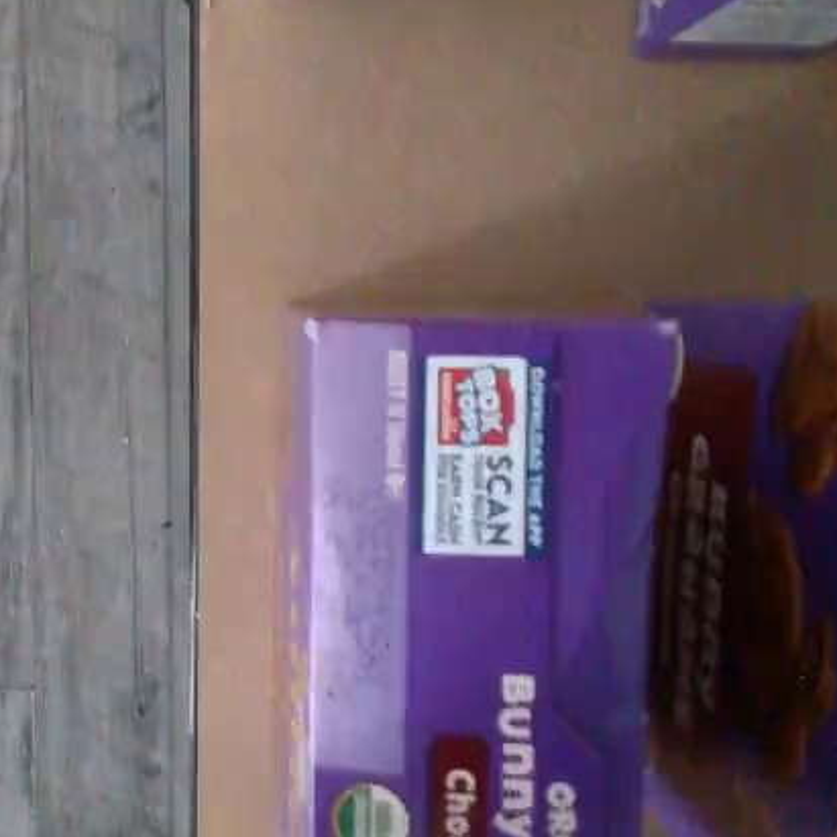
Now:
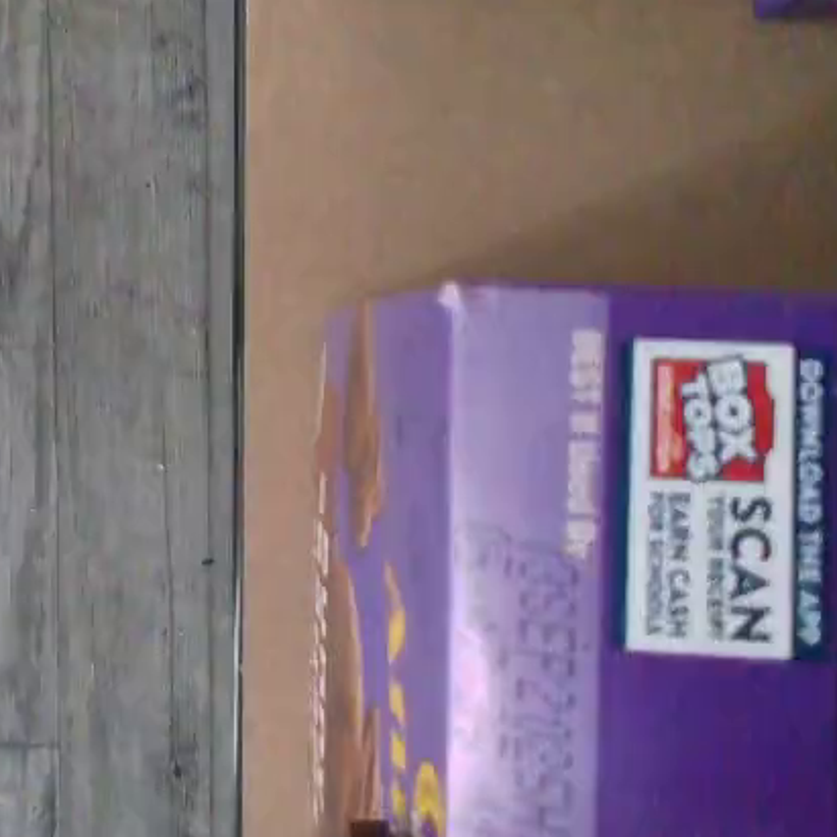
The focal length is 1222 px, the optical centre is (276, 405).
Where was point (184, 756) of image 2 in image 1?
[147, 696]
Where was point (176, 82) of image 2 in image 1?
[137, 97]
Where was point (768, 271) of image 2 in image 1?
[646, 275]
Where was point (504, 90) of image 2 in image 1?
[422, 117]
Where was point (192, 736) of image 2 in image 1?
[153, 678]
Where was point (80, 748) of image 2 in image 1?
[53, 689]
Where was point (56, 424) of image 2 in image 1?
[30, 402]
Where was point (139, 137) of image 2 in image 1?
[105, 145]
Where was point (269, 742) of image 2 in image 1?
[221, 677]
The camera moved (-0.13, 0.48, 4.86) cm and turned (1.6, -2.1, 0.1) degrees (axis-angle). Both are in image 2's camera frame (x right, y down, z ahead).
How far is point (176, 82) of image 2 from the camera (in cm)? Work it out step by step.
Match in image 1: (137, 97)
Lens distortion: small
Without the rotation = (137, 97) rotated by (-1.6, 2.1, -0.1) degrees = (182, 134)
Disparity in y = 134 − 82 = 52 px
Pixels from centre = 134 − 405 = -271 px
Depth = (focal length × move down − pixels from centre × move ahead) / disparity = (1222 × 0.48 − (-271) × 4.86) / 52 = (586.56 − (-1317.06)) / 52 = 1903.62 / 52 = 36.6 cm
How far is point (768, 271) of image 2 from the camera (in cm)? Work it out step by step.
Match in image 1: (646, 275)
Lens distortion: small
Without the rotation = (646, 275) rotated by (-1.6, 2.1, -0.1) degrees = (694, 307)
Disparity in x = 694 − 768 = -74 px
Pixels from centre = 694 − 276 = 418 px
Depth = (focal length × move right − pixels from centre × move ahead) / disparity = (1222 × (-0.13) − 418 × 4.86) / (-74) = (-158.86 − 2031.48) / (-74) = -2190.34 / (-74) = 29.6 cm
